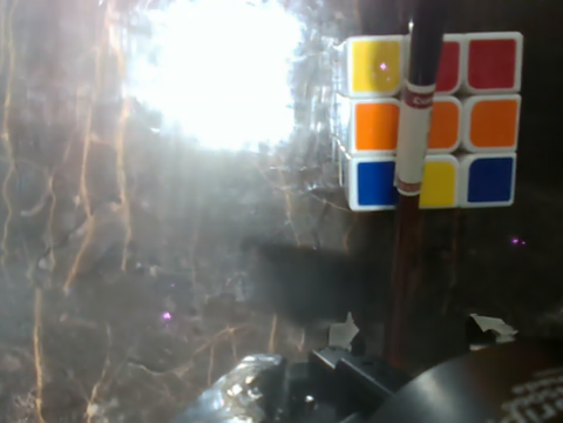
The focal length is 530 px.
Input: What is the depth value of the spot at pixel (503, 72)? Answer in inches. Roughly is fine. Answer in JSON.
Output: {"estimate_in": 6}
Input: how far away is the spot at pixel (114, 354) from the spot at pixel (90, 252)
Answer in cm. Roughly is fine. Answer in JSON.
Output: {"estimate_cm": 5}
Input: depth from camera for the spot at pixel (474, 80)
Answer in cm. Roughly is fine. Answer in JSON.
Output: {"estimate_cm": 16}
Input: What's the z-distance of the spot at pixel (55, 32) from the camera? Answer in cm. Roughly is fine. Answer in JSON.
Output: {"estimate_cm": 22}
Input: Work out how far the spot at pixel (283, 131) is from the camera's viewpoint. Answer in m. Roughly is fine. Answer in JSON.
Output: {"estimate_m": 0.22}
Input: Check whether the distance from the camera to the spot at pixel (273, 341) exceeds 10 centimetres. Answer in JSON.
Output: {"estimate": true}
